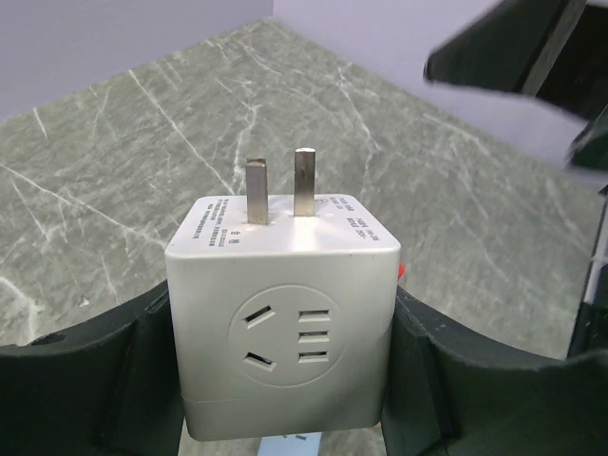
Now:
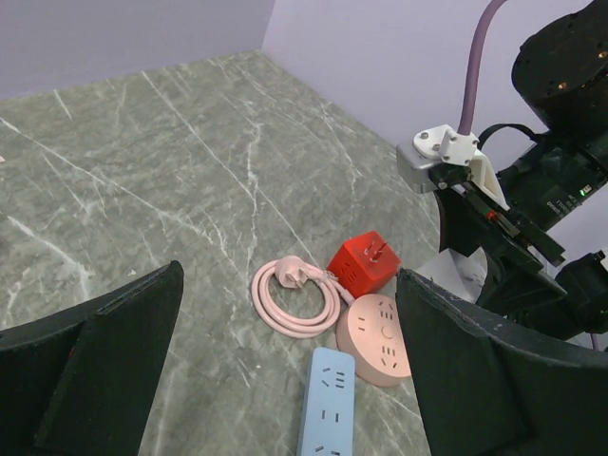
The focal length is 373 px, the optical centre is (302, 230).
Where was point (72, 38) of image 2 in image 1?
[36, 51]
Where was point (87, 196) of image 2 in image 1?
[50, 220]
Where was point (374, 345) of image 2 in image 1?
hidden
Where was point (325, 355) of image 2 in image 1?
hidden
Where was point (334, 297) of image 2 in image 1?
hidden
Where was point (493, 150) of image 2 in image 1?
hidden
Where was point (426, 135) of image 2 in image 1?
moved
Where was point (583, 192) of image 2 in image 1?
moved
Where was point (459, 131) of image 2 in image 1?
moved
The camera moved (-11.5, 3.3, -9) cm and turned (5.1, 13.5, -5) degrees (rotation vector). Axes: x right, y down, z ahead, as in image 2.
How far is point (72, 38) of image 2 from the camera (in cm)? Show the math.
In image 1: (36, 51)
Lens distortion: small
Without the rotation = (36, 51) rotated by (-5.1, -13.5, 5) degrees = (-88, 25)
Shift in x = -88 - 72 = -160 px
Pixels from centre = -88 - 302 = -390 px
Depth = (focal length × move right - pixels from centre × move ahead) / shift = (373 × (-11.5) - (-390) × (-9)) / (-160) = (-4289.5 - 3510) / (-160) = -7799.5 / (-160) = 48.7 cm
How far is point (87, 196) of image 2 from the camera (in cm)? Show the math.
In image 1: (50, 220)
Lens distortion: small
Without the rotation = (50, 220) rotated by (-5.1, -13.5, 5) degrees = (-104, 224)
Shift in x = -104 - 87 = -191 px
Pixels from centre = -104 - 302 = -406 px
Depth = (focal length × move right - pixels from centre × move ahead) / shift = (373 × (-11.5) - (-406) × (-9)) / (-191) = (-4289.5 - 3654) / (-191) = -7943.5 / (-191) = 41.6 cm
